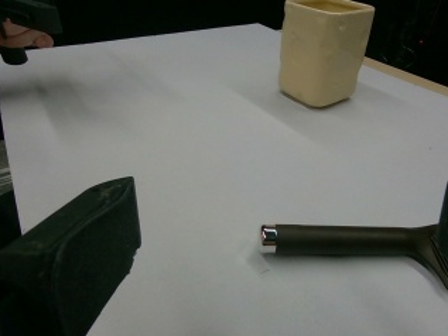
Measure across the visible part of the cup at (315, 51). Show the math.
Physical size ~ 9.8 cm
Edges: (281, 47), (364, 57)
Size in pixels = sqrt((364 - 281)**2 + (57 - 47)**2) = 84 px
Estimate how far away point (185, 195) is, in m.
0.247
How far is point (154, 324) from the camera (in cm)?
16.6
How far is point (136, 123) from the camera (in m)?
0.333
